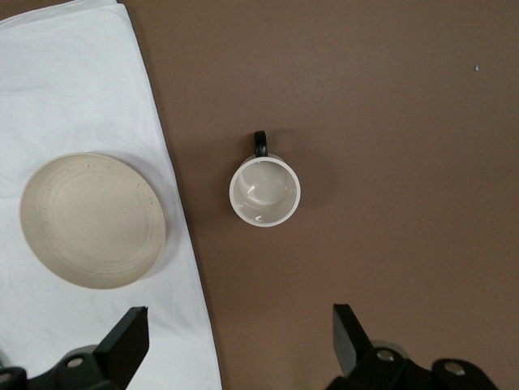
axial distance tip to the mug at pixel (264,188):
0.34 metres
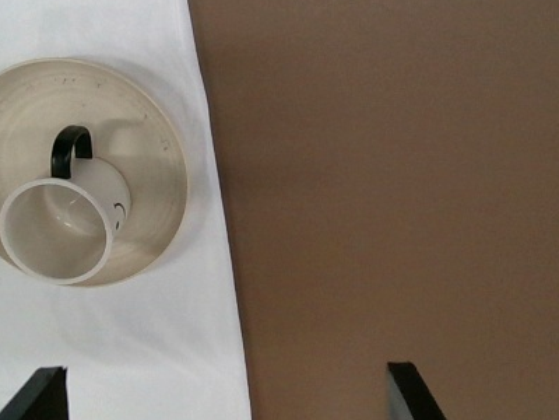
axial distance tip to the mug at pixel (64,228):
0.38 metres
